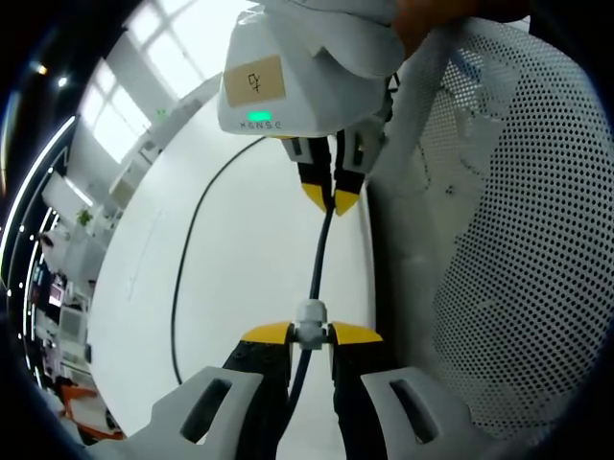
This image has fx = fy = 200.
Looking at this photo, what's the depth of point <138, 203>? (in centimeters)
~65.9 cm
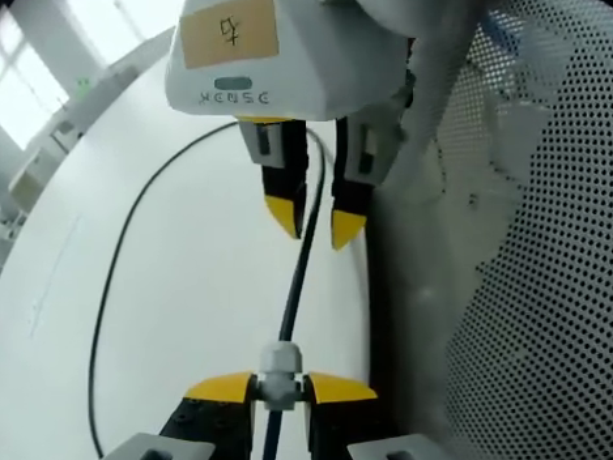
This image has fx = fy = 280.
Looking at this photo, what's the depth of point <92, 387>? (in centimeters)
~21.2 cm
